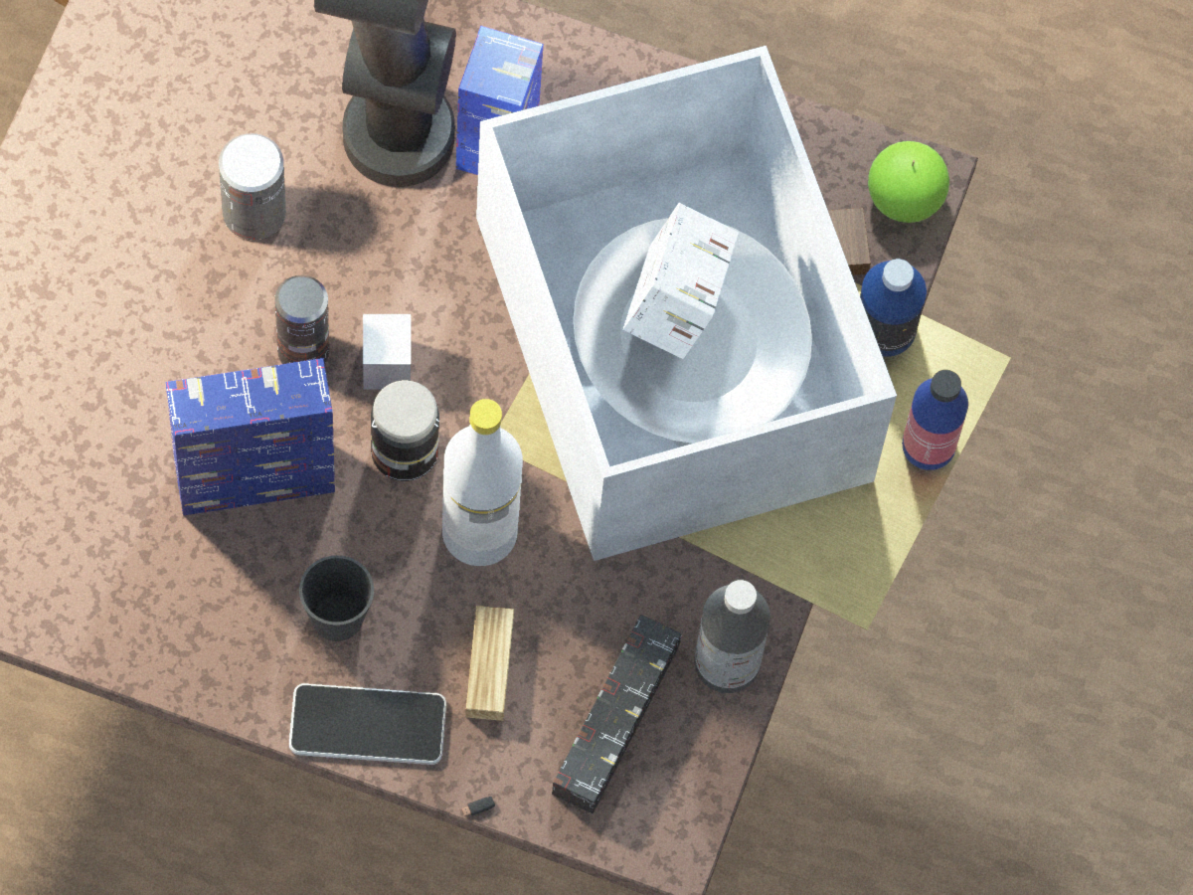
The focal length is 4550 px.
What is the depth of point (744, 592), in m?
4.38
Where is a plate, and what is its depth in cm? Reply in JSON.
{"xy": [720, 364], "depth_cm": 457.1}
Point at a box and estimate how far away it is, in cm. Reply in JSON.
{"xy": [616, 714], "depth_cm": 449.0}
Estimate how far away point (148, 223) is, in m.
4.72
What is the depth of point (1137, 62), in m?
5.80
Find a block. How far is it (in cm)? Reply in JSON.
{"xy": [489, 663], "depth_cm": 451.8}
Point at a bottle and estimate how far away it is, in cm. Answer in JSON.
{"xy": [936, 421], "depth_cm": 453.9}
